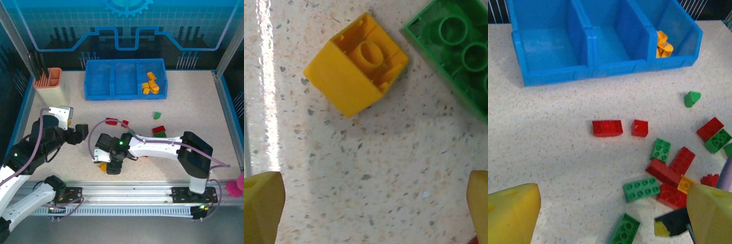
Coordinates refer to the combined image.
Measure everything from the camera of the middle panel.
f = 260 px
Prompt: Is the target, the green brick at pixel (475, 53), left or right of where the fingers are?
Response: right

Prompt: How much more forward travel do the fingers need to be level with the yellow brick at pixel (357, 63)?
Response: 37 mm

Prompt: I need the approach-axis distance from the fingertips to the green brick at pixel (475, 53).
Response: 46 mm

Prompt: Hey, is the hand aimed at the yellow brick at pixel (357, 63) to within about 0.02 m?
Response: no

